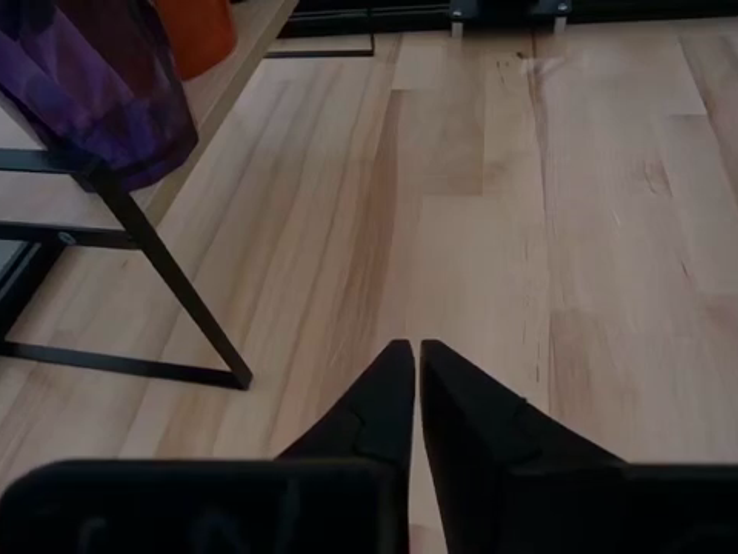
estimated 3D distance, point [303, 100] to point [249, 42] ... 23.1 cm
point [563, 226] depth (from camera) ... 36.3 cm
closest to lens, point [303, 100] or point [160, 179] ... Point [160, 179]
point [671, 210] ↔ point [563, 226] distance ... 8.0 cm
